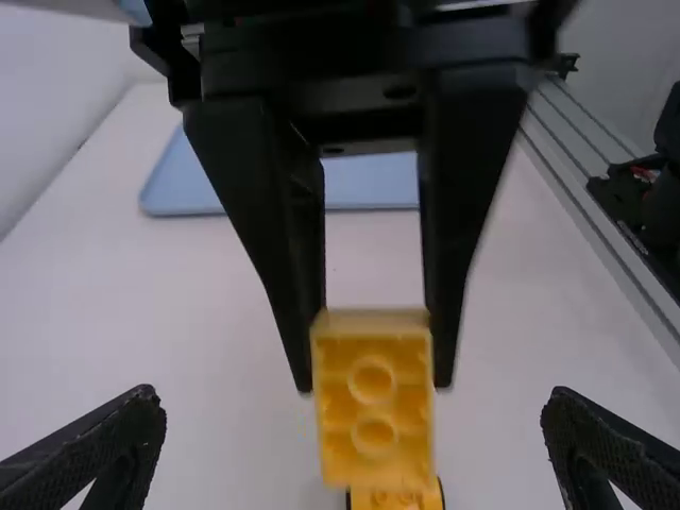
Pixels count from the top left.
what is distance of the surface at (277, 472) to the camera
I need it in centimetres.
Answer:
approx. 29.1 cm
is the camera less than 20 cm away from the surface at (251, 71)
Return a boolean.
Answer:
true
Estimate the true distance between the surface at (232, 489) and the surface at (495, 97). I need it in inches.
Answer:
approx. 11.7 in
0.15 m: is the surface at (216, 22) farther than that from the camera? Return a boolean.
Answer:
false
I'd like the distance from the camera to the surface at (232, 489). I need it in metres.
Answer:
approx. 0.283 m
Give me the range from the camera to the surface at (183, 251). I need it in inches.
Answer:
approx. 18.1 in
